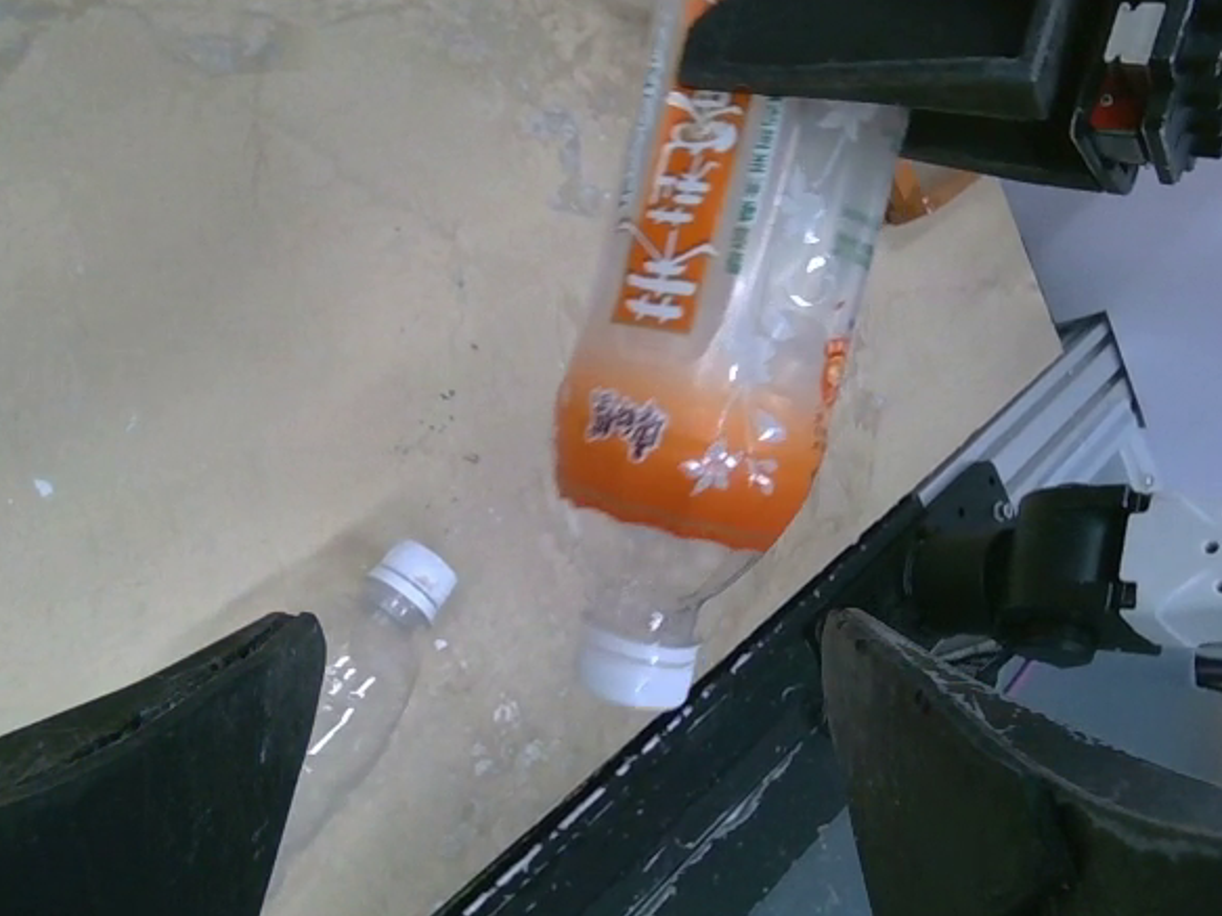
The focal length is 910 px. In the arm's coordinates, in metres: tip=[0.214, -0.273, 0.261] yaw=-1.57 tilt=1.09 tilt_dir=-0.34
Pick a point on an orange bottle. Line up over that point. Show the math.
Orange bottle: at (703, 376)
Spot straight below the gripper: (250, 616)
Gap right in the picture ≈ 0.041 m
Gap up in the picture ≈ 0.052 m
Picture right, in the arm's axes = (cos(yaw), sin(yaw)) = (cos(-1.57), sin(-1.57)) = (0.001, -1.000)
Picture up, in the arm's axes = (-sin(yaw), cos(yaw)) = (1.000, 0.001)
Move = gap right × picture right + gap up × picture up = 0.041 × (0.001, -1.000) + 0.052 × (1.000, 0.001) = (0.052, -0.041) m
Goal = tip + move = (0.214, -0.273) + (0.052, -0.041) = (0.266, -0.314) m
Distance to move = √(0.052² + (-0.041)²) = 0.066 m
Lined up before moving (within 0.02 m)? 0.066 ≥ 0.02, so no
